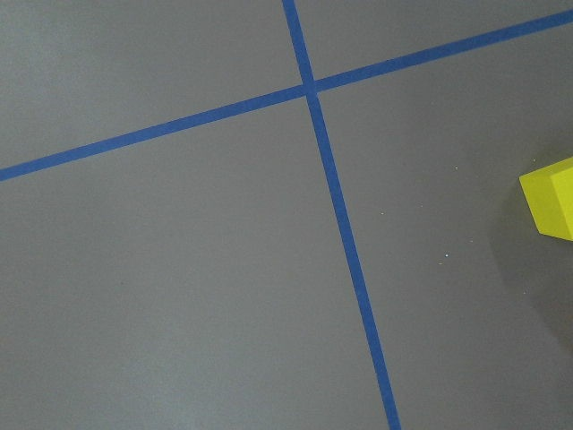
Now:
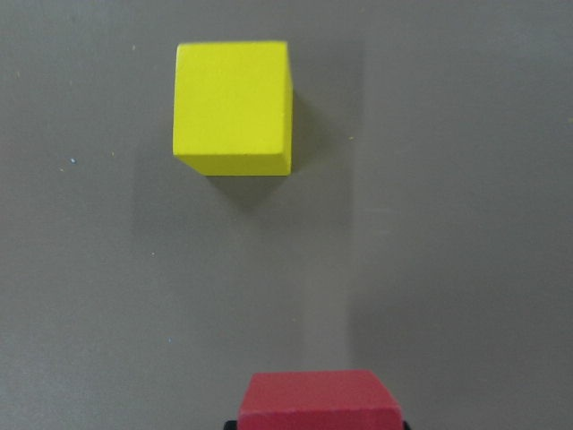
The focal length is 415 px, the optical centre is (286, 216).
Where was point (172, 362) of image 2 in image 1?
[558, 349]
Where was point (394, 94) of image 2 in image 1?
out of view
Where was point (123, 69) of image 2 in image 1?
[455, 191]
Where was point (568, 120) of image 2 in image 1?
out of view
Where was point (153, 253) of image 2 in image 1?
[522, 294]
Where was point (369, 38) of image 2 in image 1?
out of view
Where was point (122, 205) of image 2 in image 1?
[491, 274]
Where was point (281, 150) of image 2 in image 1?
out of view
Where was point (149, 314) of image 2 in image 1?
[534, 328]
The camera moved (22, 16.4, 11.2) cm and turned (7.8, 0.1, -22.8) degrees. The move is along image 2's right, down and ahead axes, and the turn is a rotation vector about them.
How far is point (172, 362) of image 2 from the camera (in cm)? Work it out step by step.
Same point in image 1: (558, 349)
Lens distortion: small
Corrected for the turn = (558, 349) rotated by (-7.8, -0.1, 22.8) degrees = (487, 518)
Shift in x = 487 - 172 = 315 px
Pixels from centre = 487 - 286 = 201 px
Depth = (focal length * move right - pixels from centre * move ahead) / shift = (415 * 22 - 201 * 11.2) / 315 = (9130 - 2251.2) / 315 = 6878.8 / 315 = 21.8 cm
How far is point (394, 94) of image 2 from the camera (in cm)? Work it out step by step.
Same point in image 1: out of view, so can't triangulate
Depth: about 22.1 cm
